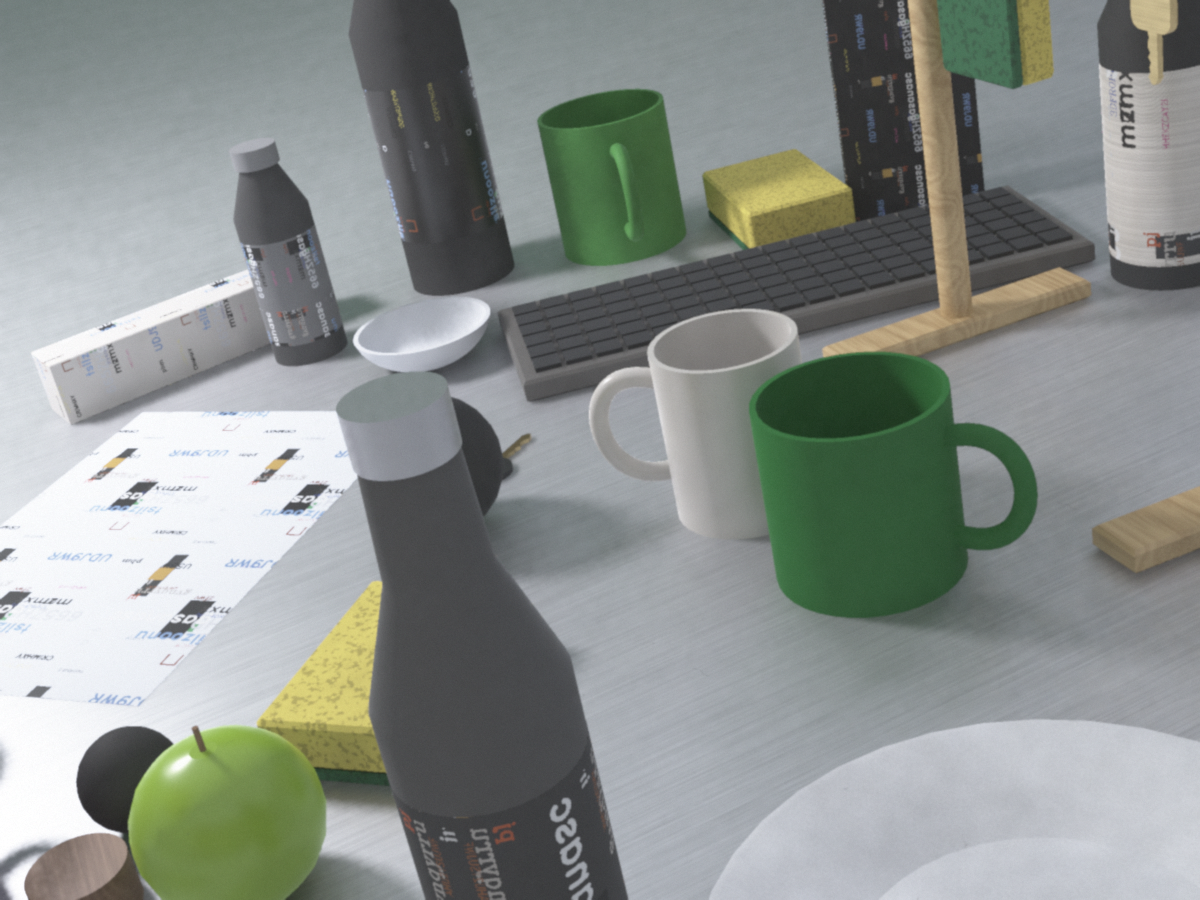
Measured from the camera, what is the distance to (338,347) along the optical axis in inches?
43.71

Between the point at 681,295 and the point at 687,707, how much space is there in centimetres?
41.5

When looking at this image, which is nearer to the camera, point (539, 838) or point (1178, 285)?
point (539, 838)

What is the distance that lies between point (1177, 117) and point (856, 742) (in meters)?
0.453

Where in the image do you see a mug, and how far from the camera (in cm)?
[705, 415], 76.3 cm

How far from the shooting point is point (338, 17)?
7.293ft

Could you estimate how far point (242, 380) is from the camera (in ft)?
3.608

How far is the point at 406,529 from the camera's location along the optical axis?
43.2 cm

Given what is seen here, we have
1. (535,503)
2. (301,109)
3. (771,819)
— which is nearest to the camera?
(771,819)

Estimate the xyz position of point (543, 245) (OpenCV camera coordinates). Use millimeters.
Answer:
(-42, -153, 1228)

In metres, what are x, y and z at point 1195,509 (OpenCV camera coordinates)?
(0.259, 0.026, 0.716)

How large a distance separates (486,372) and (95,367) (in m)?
0.266

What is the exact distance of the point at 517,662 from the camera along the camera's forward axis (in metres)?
0.449

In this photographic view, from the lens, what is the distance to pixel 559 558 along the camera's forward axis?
2.648 feet

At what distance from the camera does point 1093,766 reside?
1.895 ft

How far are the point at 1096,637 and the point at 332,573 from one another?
0.378m

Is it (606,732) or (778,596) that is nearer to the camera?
(606,732)

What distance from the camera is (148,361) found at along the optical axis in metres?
1.104
